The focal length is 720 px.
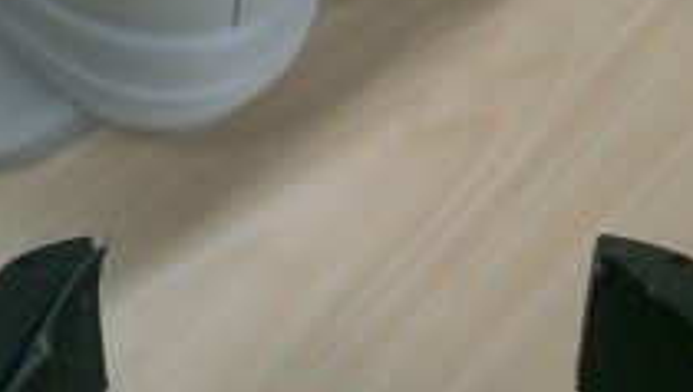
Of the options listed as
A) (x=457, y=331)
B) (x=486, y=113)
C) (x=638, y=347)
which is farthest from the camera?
(x=486, y=113)

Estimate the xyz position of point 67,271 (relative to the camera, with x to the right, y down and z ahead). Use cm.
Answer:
(-3.3, 0.9, 8.1)

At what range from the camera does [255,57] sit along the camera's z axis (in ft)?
0.597

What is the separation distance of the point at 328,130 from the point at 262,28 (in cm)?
5.7

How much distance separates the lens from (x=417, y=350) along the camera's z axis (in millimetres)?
206

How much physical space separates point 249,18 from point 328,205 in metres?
0.068

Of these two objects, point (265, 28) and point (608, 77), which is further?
point (608, 77)

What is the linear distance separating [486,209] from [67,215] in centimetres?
12.7

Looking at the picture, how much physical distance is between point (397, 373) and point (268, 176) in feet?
0.226

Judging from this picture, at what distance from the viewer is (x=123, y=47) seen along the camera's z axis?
6.51 inches

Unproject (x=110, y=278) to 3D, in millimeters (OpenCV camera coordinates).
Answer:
(-65, 23, 191)

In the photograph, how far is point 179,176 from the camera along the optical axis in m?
0.207

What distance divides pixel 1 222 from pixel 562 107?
183 millimetres

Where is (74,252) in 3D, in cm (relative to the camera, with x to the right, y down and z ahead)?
(-3.4, 0.7, 8.5)

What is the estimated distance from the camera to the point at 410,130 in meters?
0.234

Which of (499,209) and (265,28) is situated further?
(499,209)

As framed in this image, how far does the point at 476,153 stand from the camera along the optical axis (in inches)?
9.31

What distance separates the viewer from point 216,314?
0.638 feet

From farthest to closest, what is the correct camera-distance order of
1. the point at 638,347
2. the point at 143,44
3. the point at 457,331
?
the point at 457,331 > the point at 143,44 > the point at 638,347

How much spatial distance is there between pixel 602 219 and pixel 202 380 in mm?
137

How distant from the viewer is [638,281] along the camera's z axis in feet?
0.291

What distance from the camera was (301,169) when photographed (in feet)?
0.717

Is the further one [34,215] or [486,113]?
[486,113]
